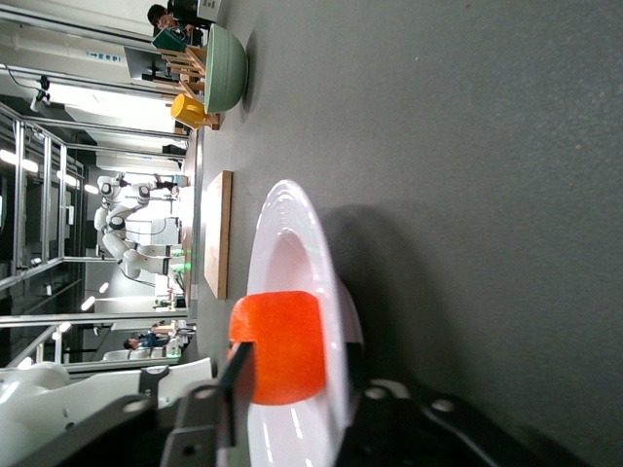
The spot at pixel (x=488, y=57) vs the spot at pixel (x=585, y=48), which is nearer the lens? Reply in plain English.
It's the spot at pixel (x=585, y=48).
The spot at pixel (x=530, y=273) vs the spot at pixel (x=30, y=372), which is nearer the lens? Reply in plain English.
It's the spot at pixel (x=530, y=273).
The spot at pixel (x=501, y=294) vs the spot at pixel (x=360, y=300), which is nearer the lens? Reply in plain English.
It's the spot at pixel (x=501, y=294).
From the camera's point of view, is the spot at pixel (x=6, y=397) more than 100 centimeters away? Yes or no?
No
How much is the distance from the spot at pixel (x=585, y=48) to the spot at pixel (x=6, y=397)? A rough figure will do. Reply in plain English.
My estimate is 87 centimeters.
